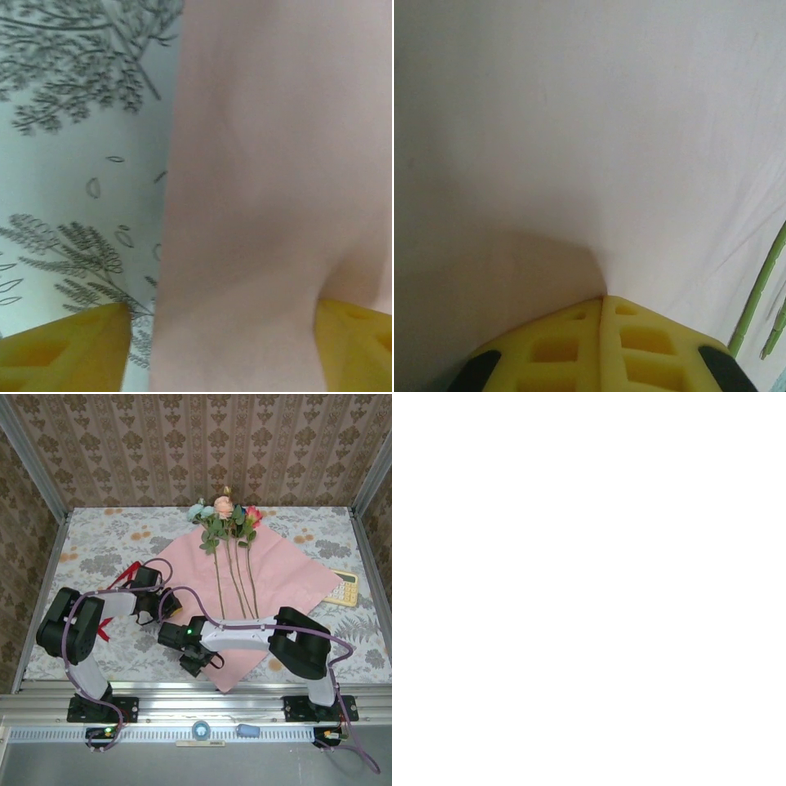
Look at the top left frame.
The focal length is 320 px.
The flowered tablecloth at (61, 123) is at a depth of 3.0 inches.
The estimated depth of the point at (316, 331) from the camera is 3.6 inches.
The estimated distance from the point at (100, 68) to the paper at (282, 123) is 1.7 inches.
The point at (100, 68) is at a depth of 2.8 inches.
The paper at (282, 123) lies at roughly 3.0 inches from the camera.
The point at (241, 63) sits 2.8 inches from the camera.
